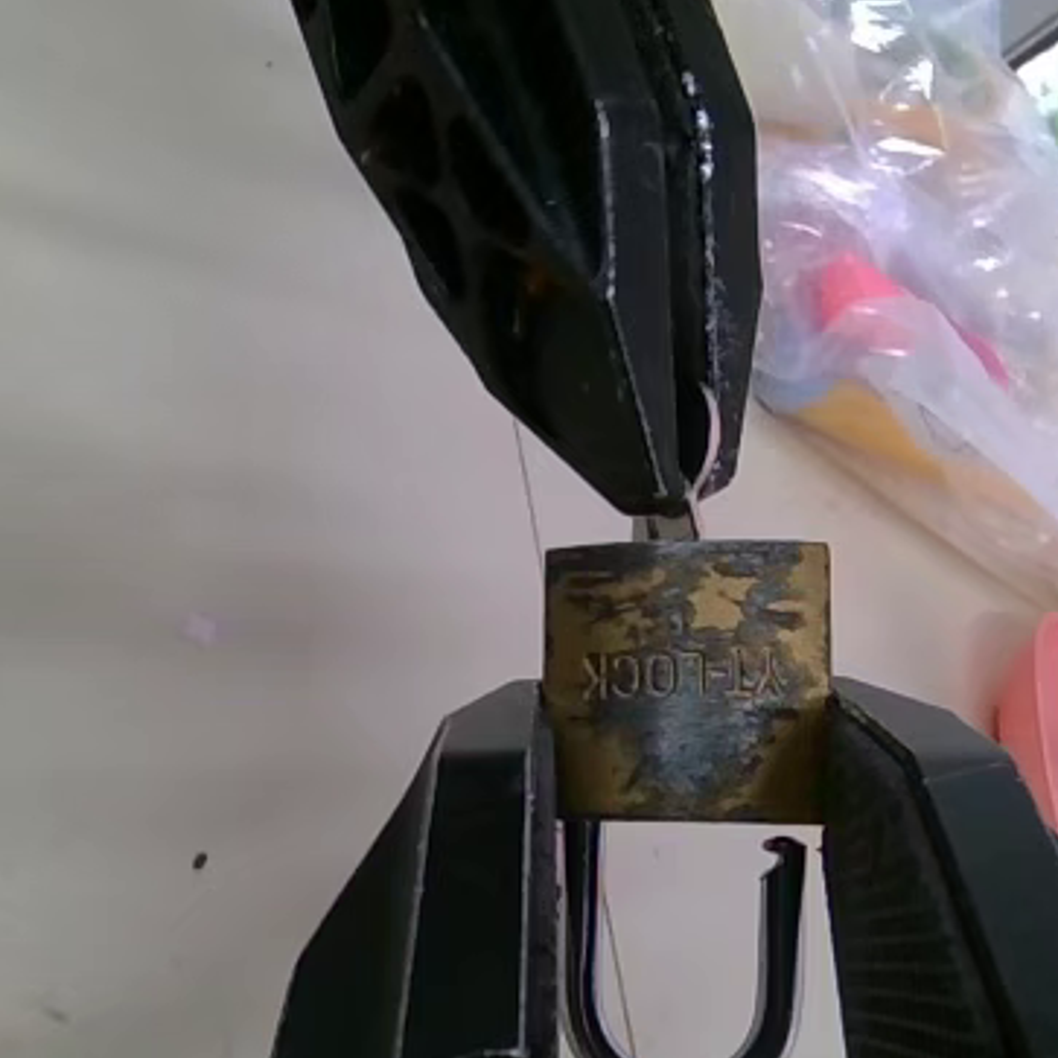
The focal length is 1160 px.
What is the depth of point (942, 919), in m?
0.065
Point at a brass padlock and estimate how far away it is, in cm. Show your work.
Pixel: (686, 680)
Opposite edges: (546, 677), (829, 683)
Apparent size = sqrt((829 - 546)^2 + (683 - 677)^2) = 283 px
Actual size: about 2.3 cm
Depth = focal length * actual size / apparent size = 1160 * 2.3 / 283 = 9.4 cm
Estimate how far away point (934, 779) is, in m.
0.073
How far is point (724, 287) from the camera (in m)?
0.102
